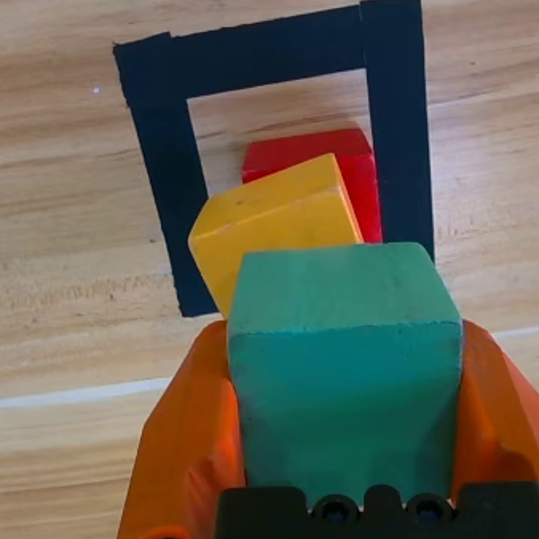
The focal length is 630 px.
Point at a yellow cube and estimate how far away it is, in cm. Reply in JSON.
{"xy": [273, 224], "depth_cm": 15.3}
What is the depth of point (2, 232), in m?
0.236
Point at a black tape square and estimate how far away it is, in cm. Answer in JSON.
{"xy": [157, 158], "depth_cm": 22.5}
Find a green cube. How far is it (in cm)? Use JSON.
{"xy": [343, 358], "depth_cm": 11.5}
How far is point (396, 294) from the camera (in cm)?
12.2
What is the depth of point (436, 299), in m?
0.119
